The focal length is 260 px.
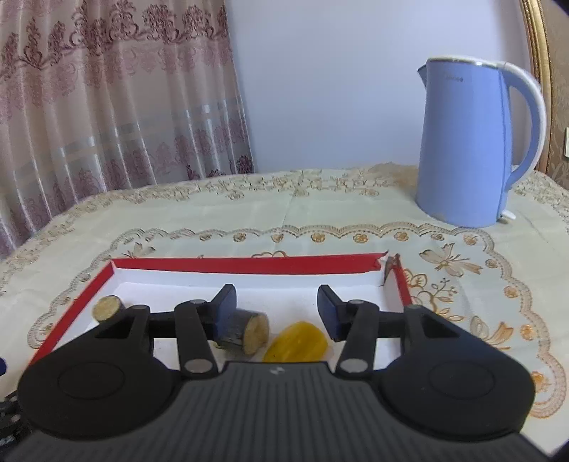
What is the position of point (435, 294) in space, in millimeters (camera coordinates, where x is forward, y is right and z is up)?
(217, 153, -67)

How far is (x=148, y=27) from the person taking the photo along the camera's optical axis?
0.747 m

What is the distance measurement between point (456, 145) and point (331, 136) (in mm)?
879

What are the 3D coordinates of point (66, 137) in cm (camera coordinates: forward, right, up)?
(69.5, -75.8, 31.8)

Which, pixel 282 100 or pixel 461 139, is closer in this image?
pixel 461 139

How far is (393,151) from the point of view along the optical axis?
1.019m

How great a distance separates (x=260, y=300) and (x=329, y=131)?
3.330ft

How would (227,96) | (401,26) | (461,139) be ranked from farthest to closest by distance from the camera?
(227,96), (401,26), (461,139)

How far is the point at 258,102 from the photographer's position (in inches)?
46.82

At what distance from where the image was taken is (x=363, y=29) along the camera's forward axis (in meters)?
0.810

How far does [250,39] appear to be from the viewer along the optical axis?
1.025 metres

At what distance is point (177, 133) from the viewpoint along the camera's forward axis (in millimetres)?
1045

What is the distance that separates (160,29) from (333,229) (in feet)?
3.630

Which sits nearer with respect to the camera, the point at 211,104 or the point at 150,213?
the point at 150,213

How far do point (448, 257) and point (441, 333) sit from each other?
245 millimetres

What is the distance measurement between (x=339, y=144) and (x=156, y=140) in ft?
2.546

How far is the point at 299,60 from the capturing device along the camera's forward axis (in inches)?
39.20

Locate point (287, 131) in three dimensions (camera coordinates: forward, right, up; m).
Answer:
(1.198, 0.050, 0.440)

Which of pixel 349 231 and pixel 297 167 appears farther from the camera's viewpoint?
pixel 297 167

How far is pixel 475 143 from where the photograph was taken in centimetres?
26.0

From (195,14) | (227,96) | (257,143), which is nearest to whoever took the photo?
(195,14)

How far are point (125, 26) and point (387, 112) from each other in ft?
3.629

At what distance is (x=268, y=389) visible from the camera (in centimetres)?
4.9
